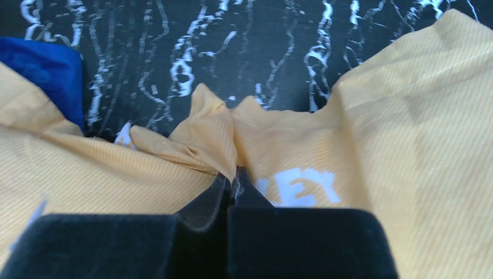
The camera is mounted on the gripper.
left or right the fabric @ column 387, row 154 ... right
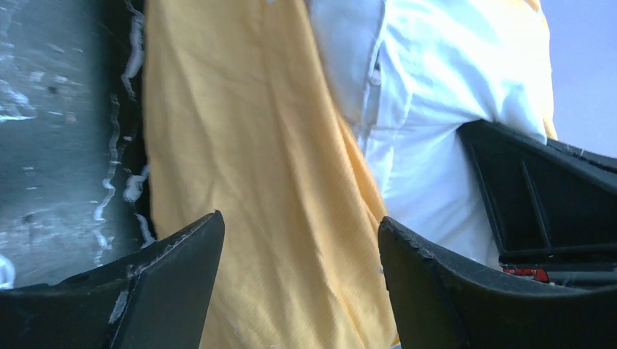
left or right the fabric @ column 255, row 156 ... left
